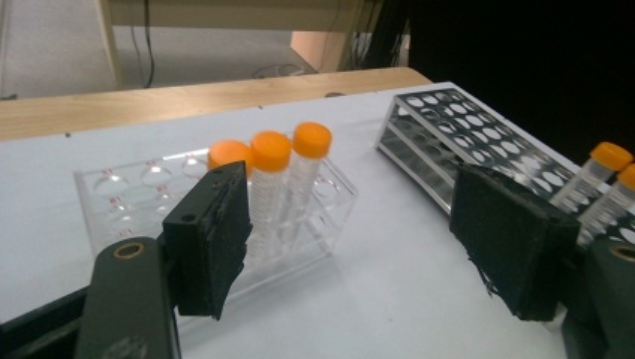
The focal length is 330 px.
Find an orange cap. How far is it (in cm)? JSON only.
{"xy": [312, 136], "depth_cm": 17.4}
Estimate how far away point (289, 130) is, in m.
0.384
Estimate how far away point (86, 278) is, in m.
0.212
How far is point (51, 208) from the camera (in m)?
0.243
